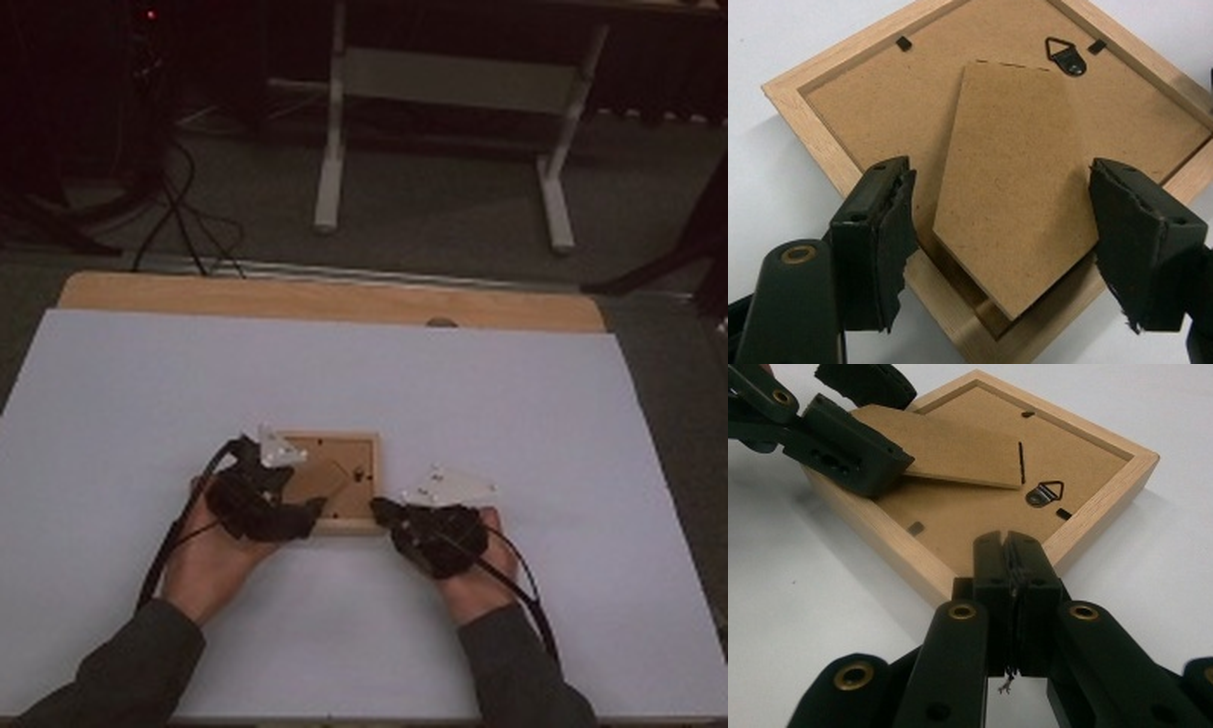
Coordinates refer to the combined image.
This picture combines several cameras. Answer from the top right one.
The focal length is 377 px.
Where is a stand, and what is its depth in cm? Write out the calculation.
Position in the image: (1012, 189)
Edge pixels: (941, 178), (1091, 207)
Apparent size = sqrt((1091 - 941)^2 + (207 - 178)^2) = 153 px
Actual size: about 3.8 cm
Distance = focal length * actual size / apparent size = 377 * 3.8 / 153 = 9.4 cm
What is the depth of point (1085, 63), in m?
0.141
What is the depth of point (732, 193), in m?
0.145
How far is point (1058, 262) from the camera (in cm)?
8.6
